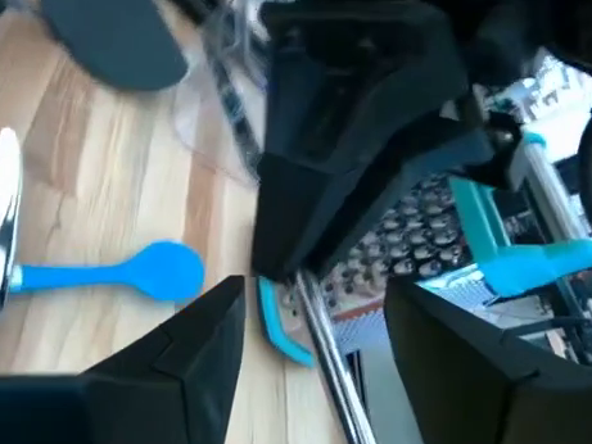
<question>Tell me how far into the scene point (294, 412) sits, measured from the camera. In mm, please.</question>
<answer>About 369 millimetres</answer>
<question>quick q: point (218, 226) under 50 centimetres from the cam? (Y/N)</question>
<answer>Y</answer>
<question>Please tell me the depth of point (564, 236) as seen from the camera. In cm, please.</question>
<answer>About 28.7 centimetres</answer>
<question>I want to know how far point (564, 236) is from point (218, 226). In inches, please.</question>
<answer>About 10.5 inches</answer>
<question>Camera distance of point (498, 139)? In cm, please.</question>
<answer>About 16.6 centimetres</answer>
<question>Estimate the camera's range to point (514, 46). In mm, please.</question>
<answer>About 119 millimetres</answer>
